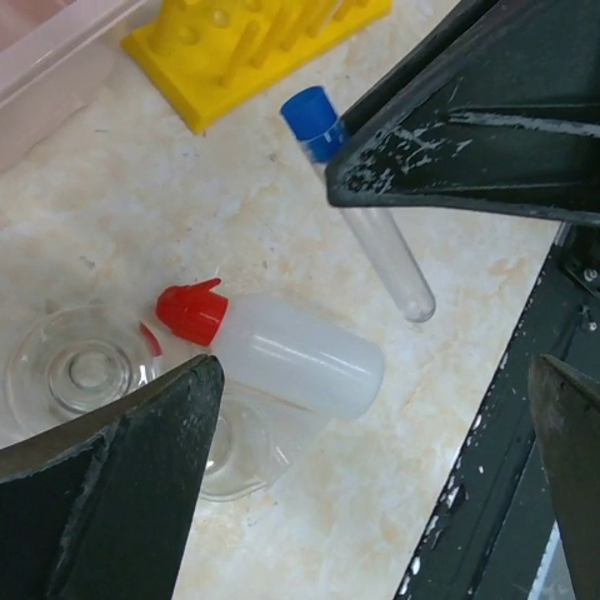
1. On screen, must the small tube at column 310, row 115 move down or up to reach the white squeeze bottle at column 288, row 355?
Down
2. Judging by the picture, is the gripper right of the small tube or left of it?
Right
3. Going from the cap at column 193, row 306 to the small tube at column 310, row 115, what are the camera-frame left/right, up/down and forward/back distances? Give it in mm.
Right 93 mm / up 49 mm / back 193 mm
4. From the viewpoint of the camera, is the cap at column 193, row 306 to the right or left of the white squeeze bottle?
Left
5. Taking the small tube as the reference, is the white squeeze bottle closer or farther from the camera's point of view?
Farther
